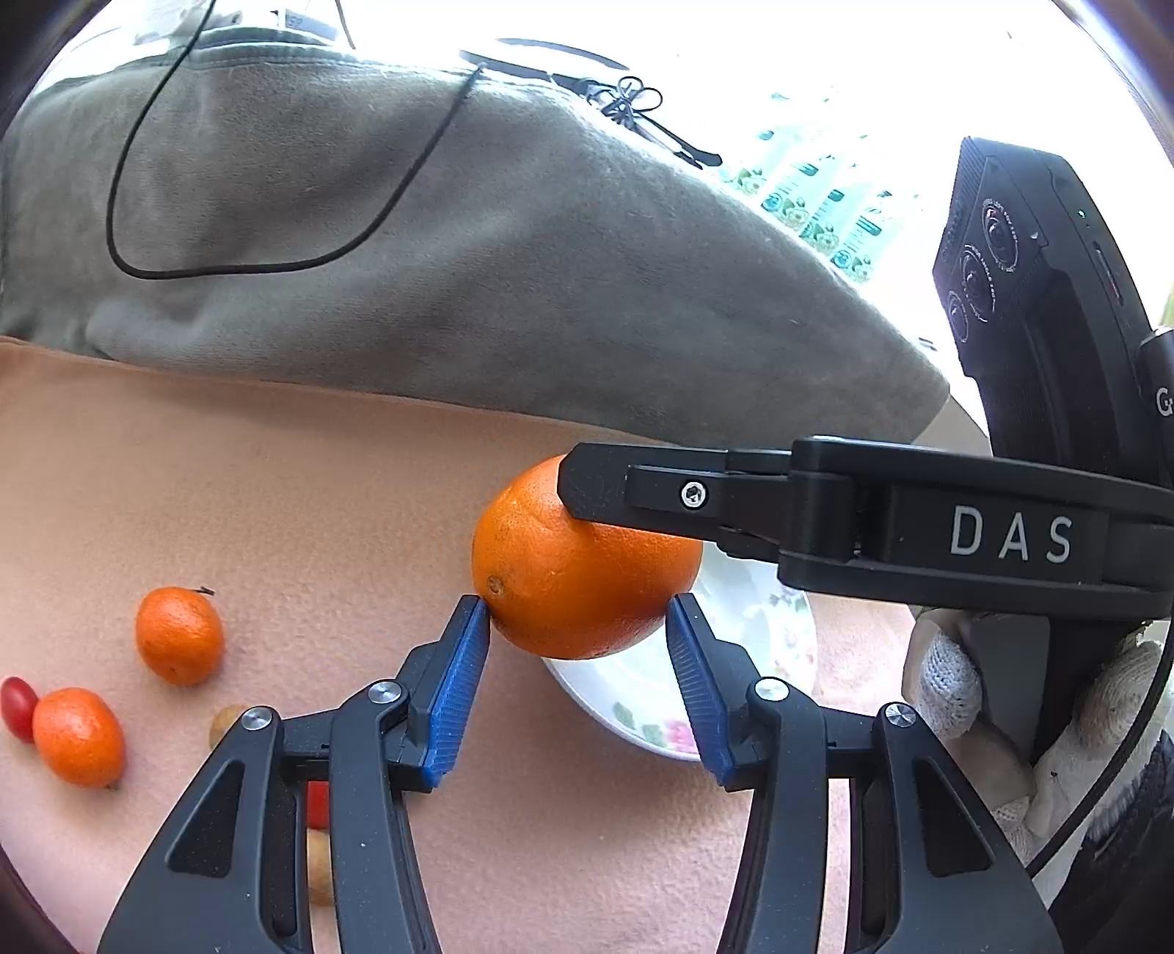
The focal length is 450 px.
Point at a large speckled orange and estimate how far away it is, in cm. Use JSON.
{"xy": [569, 588], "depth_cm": 10.9}
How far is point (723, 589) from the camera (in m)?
0.251
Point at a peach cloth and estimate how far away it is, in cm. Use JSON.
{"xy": [323, 511], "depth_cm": 18.5}
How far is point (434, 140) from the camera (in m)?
0.143
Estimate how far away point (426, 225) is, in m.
0.171
